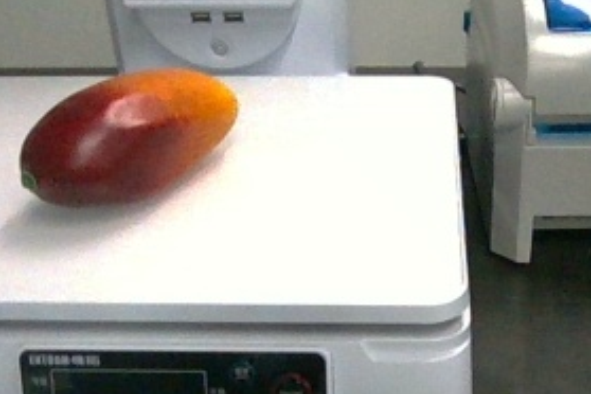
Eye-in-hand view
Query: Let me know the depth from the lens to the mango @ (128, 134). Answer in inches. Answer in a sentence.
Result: Along the camera's viewing axis, the mango @ (128, 134) is 15.7 inches out.
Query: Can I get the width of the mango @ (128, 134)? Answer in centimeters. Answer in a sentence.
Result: The real width of the mango @ (128, 134) is roughly 6.2 centimeters.
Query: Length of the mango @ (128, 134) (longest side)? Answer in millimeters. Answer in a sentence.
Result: The longest visible dimension of the mango @ (128, 134) is 108 millimeters.
